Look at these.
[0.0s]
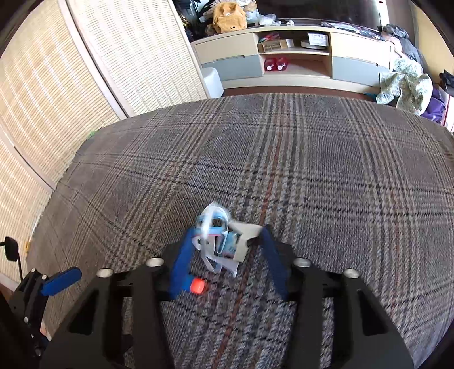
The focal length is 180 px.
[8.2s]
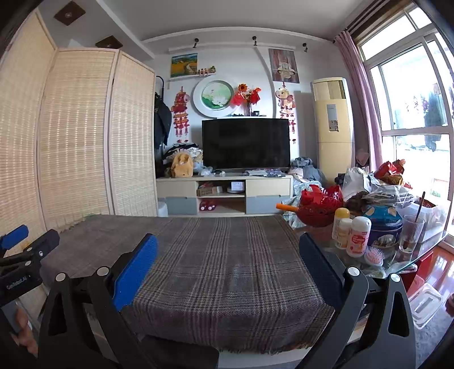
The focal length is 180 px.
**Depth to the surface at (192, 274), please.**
35.8 cm

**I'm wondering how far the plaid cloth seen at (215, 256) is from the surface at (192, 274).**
9.7 cm

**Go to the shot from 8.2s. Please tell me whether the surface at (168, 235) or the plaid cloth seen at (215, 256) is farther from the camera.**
the surface at (168, 235)

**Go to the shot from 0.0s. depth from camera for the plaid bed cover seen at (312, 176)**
14.5 cm

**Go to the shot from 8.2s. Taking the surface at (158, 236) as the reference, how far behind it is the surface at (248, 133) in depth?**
147.5 cm

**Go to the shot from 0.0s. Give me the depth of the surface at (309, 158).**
15.7 cm

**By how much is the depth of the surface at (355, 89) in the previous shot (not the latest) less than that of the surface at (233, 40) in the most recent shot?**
98.5 cm

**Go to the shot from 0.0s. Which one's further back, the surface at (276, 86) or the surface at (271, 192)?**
the surface at (276, 86)

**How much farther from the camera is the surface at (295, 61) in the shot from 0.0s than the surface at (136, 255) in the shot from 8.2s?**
99.6 cm

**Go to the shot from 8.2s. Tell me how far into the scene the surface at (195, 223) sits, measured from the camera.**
69.0 cm

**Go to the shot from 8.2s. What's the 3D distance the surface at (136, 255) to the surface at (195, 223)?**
61.6 cm

